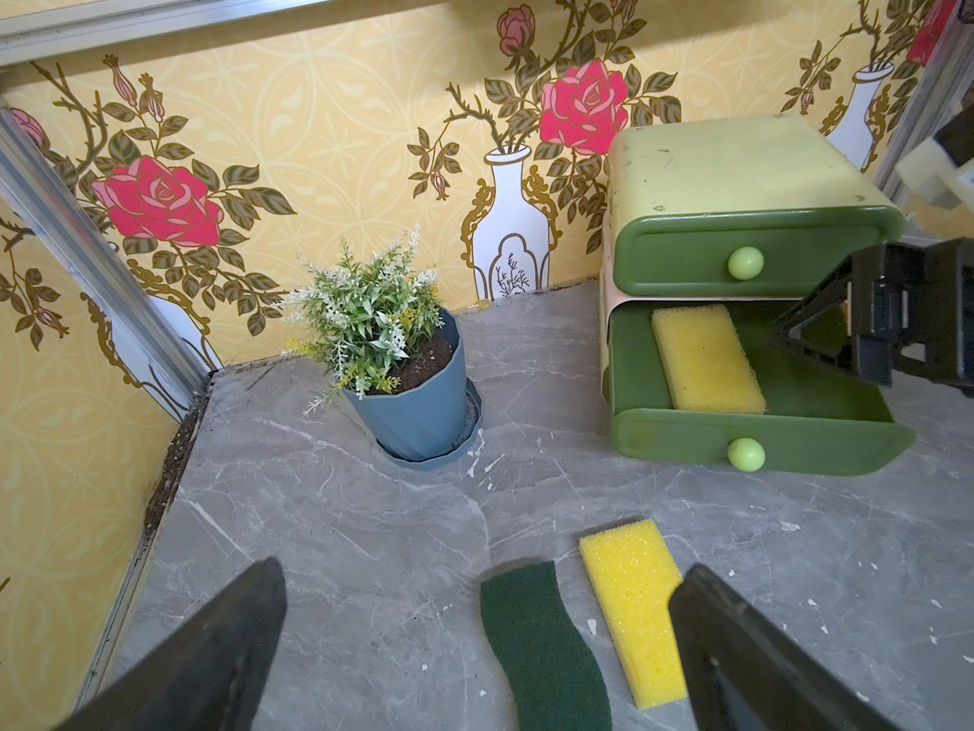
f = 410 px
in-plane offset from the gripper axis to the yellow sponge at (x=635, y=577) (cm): 13.6 right; 21.8 down
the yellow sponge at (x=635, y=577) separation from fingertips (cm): 30.3
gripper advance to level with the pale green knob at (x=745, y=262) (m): 0.240
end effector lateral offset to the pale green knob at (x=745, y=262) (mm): 206 right
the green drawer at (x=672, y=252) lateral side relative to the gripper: right
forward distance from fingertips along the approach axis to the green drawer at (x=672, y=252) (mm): 260
